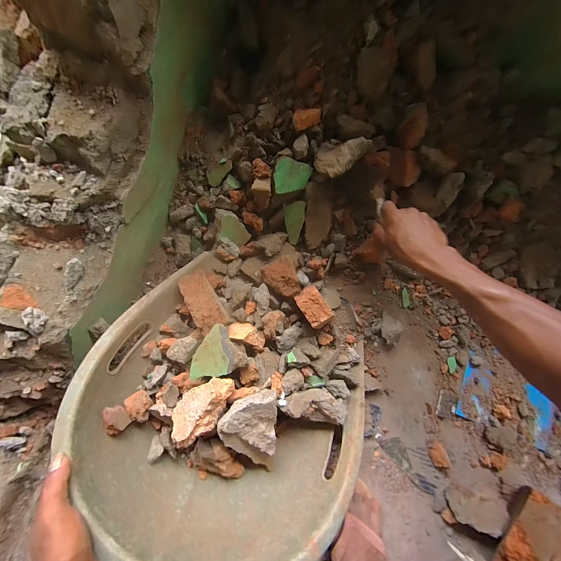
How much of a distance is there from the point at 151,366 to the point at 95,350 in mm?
97

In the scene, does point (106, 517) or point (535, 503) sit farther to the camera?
point (535, 503)

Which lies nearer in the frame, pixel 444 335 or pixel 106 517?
pixel 106 517

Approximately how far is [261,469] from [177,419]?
0.193m

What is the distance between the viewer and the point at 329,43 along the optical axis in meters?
0.407

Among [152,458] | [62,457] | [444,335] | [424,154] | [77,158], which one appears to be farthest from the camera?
[444,335]

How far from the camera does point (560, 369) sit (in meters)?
0.257

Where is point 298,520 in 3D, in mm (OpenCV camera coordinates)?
(25, 347, 354)

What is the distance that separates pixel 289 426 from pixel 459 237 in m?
0.518

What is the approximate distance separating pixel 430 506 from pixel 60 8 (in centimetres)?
91.4

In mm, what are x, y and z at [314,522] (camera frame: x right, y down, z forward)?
(47, 337, 342)

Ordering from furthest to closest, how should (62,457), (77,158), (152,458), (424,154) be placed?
(424,154) > (152,458) > (77,158) > (62,457)

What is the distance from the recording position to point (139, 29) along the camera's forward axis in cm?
29.8

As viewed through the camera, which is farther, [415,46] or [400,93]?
[400,93]

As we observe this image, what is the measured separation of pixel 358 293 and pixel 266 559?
0.428 m

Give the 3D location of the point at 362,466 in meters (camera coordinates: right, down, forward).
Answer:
(0.155, 0.354, 0.468)

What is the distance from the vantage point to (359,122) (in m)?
0.422

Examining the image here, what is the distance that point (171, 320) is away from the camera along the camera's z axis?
0.428 metres

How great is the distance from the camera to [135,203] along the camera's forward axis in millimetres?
376

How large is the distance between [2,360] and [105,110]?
363mm

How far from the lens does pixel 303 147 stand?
40.9 centimetres

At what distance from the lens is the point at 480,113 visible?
46.9cm

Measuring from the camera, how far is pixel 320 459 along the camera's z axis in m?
0.413
